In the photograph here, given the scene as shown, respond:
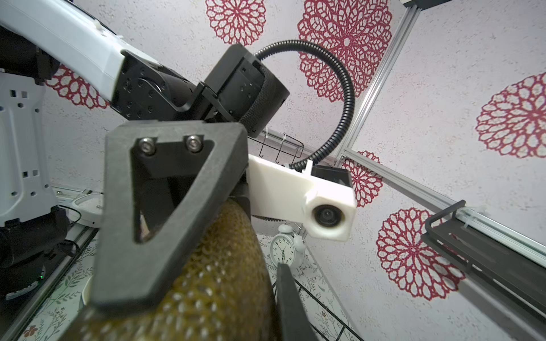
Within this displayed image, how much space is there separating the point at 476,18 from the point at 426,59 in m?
0.12

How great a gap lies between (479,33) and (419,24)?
21.0 centimetres

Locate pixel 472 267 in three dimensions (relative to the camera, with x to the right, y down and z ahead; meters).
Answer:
(0.363, 0.170, 0.343)

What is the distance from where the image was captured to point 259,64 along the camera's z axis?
0.17 m

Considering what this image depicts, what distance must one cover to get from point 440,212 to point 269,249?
513mm

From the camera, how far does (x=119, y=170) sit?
0.07m

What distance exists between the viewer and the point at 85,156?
572mm

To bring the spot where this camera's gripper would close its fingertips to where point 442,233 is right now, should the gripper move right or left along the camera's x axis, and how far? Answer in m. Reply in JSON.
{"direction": "right", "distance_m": 0.358}

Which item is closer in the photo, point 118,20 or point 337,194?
point 337,194

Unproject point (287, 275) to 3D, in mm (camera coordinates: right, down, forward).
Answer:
(7, 44, 83)

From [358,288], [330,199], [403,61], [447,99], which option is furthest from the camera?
[403,61]

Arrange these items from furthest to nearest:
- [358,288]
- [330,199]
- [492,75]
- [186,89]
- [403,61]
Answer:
1. [403,61]
2. [358,288]
3. [492,75]
4. [186,89]
5. [330,199]

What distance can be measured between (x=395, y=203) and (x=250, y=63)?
0.60 m

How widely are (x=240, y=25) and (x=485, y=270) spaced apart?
75.7 cm

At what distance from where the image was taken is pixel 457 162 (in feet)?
1.55

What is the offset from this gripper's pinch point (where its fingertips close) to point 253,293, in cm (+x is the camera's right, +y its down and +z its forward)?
(-0.7, -1.0, -2.9)

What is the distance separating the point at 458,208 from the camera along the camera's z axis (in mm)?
409

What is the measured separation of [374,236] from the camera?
0.61m

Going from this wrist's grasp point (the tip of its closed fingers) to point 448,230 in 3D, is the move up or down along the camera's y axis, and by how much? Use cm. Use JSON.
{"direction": "down", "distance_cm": 7.6}

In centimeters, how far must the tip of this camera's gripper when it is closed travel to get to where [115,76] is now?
24.9

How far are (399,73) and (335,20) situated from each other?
0.936 feet

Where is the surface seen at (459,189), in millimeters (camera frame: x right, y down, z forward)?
(454, 50, 458)

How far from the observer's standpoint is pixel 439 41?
58.3cm

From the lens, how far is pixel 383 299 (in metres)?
0.54

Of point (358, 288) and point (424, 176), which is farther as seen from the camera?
point (358, 288)

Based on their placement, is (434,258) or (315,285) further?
(315,285)

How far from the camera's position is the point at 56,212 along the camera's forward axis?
1.046 feet
